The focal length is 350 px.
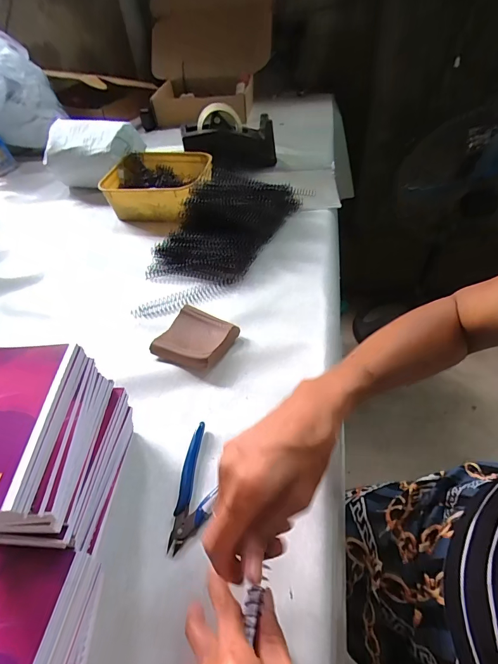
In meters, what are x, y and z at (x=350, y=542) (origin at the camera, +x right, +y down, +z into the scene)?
(0.126, 0.261, 0.437)

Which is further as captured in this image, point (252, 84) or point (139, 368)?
point (252, 84)

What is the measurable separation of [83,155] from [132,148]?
0.101 meters

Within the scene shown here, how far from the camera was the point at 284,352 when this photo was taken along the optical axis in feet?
1.475

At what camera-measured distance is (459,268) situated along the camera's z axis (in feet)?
4.734

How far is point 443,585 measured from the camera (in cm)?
33.8

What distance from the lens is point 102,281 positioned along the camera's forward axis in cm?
58.6

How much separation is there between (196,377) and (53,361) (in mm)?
178

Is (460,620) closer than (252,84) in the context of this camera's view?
Yes

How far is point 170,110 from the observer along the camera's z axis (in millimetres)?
1122

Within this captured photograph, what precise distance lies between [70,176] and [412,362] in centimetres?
83.3

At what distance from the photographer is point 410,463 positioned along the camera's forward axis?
1314mm

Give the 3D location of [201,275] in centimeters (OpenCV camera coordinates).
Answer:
(-7.5, -9.0, 55.9)

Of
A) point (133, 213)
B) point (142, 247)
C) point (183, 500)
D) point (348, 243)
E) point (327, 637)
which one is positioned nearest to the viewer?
point (327, 637)

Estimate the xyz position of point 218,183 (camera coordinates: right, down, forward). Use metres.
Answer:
(-0.054, -0.262, 0.620)

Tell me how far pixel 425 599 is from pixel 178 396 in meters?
0.333

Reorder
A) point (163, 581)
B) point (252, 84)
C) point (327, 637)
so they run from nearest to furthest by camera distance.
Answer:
point (327, 637), point (163, 581), point (252, 84)

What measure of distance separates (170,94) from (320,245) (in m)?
0.870

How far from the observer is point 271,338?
1.527ft

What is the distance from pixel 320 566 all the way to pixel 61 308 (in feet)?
1.656

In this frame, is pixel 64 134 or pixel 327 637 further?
pixel 64 134

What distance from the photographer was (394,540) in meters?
0.418

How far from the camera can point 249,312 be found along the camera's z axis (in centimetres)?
50.3
